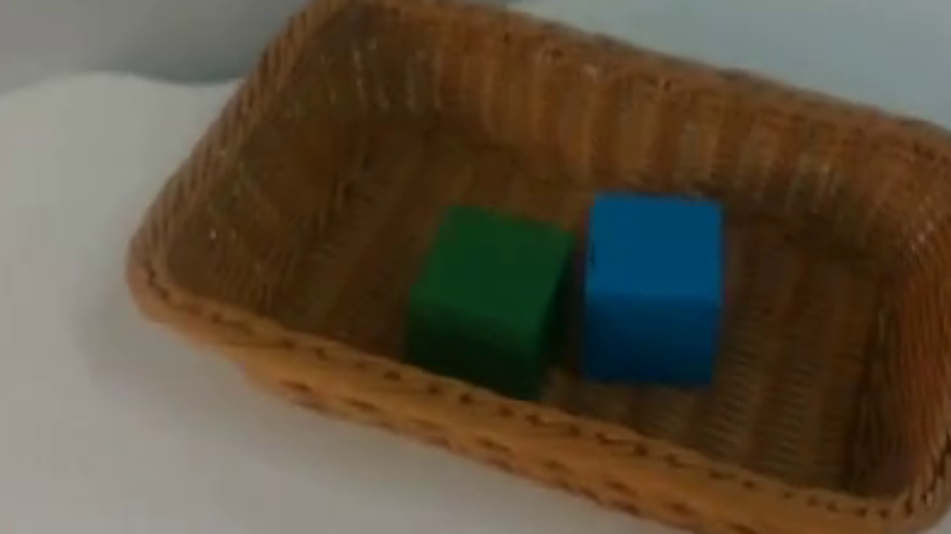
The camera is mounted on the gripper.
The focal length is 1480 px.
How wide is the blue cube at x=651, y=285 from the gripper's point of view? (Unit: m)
Maybe 0.051 m.
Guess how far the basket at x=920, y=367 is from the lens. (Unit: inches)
Around 21.3 in.
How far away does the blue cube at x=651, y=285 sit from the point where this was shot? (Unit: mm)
It's roughly 526 mm from the lens.
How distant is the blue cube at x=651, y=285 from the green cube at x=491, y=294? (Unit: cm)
It's about 5.7 cm.
